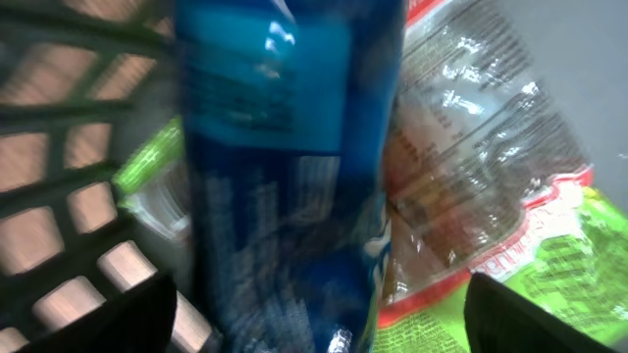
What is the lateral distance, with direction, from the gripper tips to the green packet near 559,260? right: 81 mm
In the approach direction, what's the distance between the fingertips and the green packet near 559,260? 10 mm
